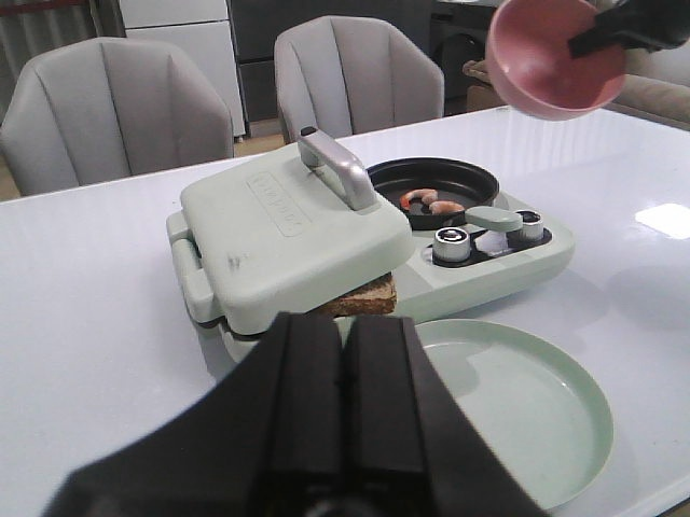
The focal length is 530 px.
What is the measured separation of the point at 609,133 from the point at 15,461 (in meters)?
0.971

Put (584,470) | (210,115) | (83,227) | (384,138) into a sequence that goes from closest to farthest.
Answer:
1. (584,470)
2. (83,227)
3. (384,138)
4. (210,115)

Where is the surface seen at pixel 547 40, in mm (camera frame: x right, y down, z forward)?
(202, -196, 537)

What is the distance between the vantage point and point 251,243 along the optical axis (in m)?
0.445

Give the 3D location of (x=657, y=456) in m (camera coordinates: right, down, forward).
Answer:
(0.214, 0.152, 0.366)

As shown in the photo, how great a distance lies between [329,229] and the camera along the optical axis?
0.432m

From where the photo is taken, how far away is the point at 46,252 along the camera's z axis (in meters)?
0.673

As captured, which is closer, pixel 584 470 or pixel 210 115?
pixel 584 470

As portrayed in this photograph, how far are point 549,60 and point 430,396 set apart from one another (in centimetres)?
53.3

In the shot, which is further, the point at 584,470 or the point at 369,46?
the point at 369,46

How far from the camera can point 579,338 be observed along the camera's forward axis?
18.68 inches

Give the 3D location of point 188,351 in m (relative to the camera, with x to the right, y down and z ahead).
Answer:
(-0.145, 0.107, 0.487)

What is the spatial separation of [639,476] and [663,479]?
0.048 feet

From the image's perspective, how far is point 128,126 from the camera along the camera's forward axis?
128.6 centimetres

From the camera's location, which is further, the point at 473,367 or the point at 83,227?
the point at 83,227

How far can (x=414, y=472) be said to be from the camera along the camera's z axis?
0.227 ft

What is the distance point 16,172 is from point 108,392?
0.888 meters

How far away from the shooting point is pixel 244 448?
0.069 metres

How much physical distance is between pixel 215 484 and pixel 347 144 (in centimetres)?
93.6

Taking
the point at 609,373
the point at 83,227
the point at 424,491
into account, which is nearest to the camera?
the point at 424,491

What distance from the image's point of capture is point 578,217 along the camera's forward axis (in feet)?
2.223

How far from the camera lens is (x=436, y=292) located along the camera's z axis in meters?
0.452

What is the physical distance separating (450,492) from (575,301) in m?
0.507
